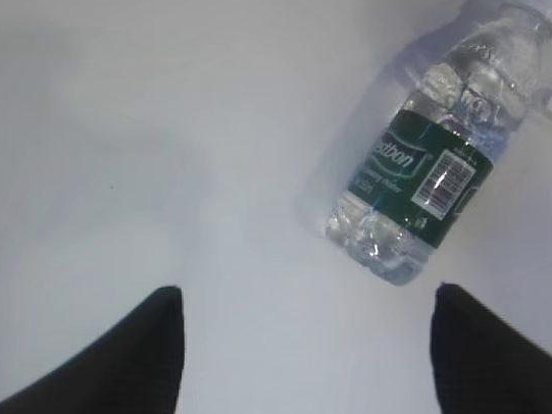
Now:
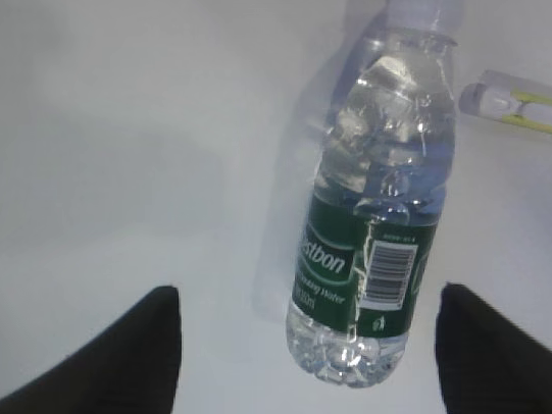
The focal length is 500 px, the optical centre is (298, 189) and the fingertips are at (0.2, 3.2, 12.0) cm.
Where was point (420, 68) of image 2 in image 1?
[525, 40]
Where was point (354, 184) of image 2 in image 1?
[445, 102]
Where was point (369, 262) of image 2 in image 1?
[434, 166]
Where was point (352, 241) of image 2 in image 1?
[427, 144]
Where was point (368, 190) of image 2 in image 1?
[455, 109]
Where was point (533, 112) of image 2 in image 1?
out of view
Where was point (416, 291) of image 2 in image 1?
[456, 215]
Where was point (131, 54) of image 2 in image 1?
out of view
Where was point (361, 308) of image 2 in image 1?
[412, 202]
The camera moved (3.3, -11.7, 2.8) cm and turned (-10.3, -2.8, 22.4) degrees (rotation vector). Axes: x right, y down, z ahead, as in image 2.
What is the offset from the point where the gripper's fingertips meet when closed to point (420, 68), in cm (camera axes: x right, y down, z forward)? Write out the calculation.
In image 1: (525, 40)
Lens distortion: small
Corrected for the turn = (525, 40) rotated by (10.3, 2.8, -22.4) degrees = (475, -159)
Shift in y = -159 - 68 = -227 px
Pixels from centre = -159 - 189 = -348 px
Depth = (focal length * move down - pixels from centre * move ahead) / shift = (500 * (-11.7) - (-348) * 2.8) / (-227) = (-5850 - (-974.4)) / (-227) = -4875.6 / (-227) = 21.5 cm
Right of the camera = (x - centre x) * depth / focal length = (420 - 298) * 21.5 / 500 = 5.2 cm
Down from the camera = (y - centre y) * depth / focal length = (68 - 189) * 21.5 / 500 = -5.2 cm
Offset = (right, down, depth) - fingertips = (5.2, -5.2, 21.5) - (0.2, 3.2, 12.0) = (5.0, -8.4, 9.5) cm
Between the fingers? no
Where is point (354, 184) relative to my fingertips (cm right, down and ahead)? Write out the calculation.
In image 1: (445, 102)
Lens distortion: small
Corrected for the turn = (445, 102) rotated by (10.3, 2.8, -22.4) degrees = (415, -54)
Shift in y = -54 - 184 = -238 px
Pixels from centre = -54 - 189 = -243 px
Depth = (focal length * move down - pixels from centre * move ahead) / shift = (500 * (-11.7) - (-243) * 2.8) / (-238) = (-5850 - (-680.4)) / (-238) = -5169.6 / (-238) = 21.7 cm
Right of the camera = (x - centre x) * depth / focal length = (354 - 298) * 21.7 / 500 = 2.4 cm
Down from the camera = (y - centre y) * depth / focal length = (184 - 189) * 21.7 / 500 = -0.2 cm
Offset = (right, down, depth) - fingertips = (2.4, -0.2, 21.7) - (0.2, 3.2, 12.0) = (2.2, -3.4, 9.7) cm
Between the fingers? no
